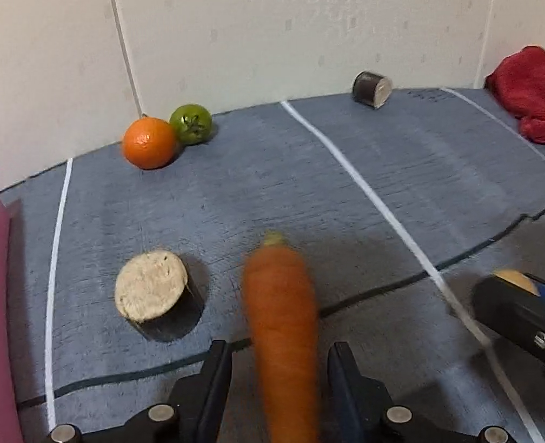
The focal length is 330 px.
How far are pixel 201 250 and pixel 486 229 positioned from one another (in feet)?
0.55

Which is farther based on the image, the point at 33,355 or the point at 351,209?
the point at 351,209

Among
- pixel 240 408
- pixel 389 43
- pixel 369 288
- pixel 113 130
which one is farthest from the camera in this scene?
pixel 389 43

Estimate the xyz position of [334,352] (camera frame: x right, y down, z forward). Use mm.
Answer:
(21, 45, 106)

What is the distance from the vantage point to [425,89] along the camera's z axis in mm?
324

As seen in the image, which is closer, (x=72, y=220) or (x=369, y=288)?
(x=369, y=288)

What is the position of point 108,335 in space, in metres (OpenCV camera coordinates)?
(-0.078, 0.051, 0.136)

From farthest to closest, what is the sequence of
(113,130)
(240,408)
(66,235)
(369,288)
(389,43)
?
1. (389,43)
2. (113,130)
3. (66,235)
4. (369,288)
5. (240,408)

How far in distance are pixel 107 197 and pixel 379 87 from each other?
0.780ft

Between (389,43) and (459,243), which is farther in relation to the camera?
(389,43)

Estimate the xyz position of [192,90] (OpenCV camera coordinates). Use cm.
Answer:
(-6.7, -11.2, 26.0)

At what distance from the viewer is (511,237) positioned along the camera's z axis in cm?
16.6

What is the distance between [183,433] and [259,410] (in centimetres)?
5.3

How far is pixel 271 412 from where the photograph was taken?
0.10 metres

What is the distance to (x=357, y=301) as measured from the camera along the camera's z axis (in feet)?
0.47

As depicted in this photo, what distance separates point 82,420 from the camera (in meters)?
0.11

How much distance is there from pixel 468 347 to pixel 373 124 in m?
0.20

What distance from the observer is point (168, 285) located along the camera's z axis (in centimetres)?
12.7

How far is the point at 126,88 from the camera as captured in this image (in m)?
0.24

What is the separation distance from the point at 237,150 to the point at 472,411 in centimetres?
21.6

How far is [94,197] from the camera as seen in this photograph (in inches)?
8.33

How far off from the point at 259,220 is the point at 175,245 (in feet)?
0.16

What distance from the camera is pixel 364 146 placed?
0.24 meters
